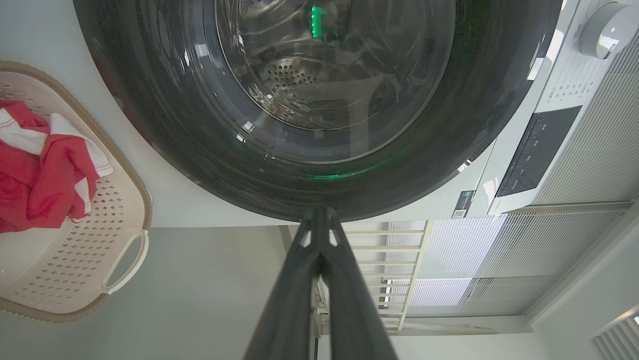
<question>which of the point at (186, 308) and the basket @ (75, 260) does the camera see from farther away</question>
<answer>The point at (186, 308) is further away.</answer>
<question>Find the distance between the point at (245, 176) and the camera. Use cm. No need to be exact.</question>
<answer>It's about 36 cm away.</answer>
<question>Tell me the distance from the camera to the point at (435, 181). Use cm. No need to be exact.</question>
<answer>I'd estimate 33 cm.</answer>
<question>depth from camera for the point at (145, 112)
Use cm. No need to be exact.</question>
<answer>I'd say 30 cm.</answer>
<question>Would you say the point at (214, 160) sits under 80 cm away from the camera? Yes or no?</question>
<answer>Yes.</answer>
